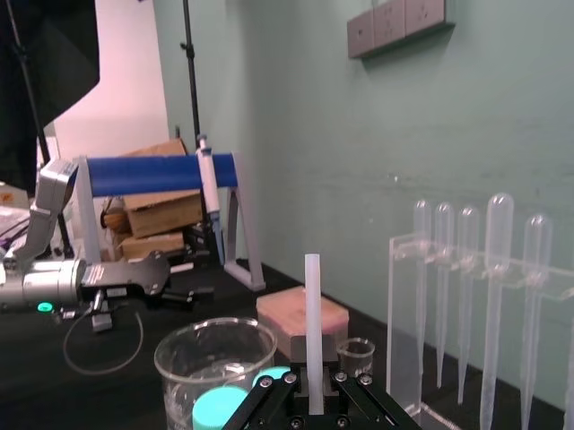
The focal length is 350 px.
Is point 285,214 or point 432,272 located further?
point 285,214

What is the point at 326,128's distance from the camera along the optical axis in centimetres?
103.0

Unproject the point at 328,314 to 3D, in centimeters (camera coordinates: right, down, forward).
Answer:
(5.0, 12.4, 46.5)

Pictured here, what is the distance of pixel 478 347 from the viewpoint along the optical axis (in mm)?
657

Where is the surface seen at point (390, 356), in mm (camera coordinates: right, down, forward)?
(91, 125, 321)

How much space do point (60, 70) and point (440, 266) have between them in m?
1.300

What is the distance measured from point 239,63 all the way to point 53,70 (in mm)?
652

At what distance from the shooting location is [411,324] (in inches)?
12.63

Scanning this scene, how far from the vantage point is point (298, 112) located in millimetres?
1134

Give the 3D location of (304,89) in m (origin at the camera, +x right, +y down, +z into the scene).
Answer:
(0.043, -0.406, 1.085)

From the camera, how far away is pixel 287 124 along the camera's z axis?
1197 millimetres

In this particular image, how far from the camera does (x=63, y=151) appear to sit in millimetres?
2243

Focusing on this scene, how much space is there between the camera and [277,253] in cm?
140.8

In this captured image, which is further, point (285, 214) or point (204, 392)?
point (285, 214)

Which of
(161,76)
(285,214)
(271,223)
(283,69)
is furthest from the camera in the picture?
(161,76)

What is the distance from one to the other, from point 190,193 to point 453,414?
1.723m

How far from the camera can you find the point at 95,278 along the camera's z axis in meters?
0.410

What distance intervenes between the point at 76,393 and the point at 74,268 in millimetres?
149

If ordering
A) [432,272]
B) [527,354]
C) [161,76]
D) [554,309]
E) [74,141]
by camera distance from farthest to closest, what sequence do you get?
[161,76] → [74,141] → [432,272] → [554,309] → [527,354]

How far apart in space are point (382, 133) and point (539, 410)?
64.1cm

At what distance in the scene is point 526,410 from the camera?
0.230 metres

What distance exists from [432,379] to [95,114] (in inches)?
99.68

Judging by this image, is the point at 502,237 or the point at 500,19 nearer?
the point at 502,237
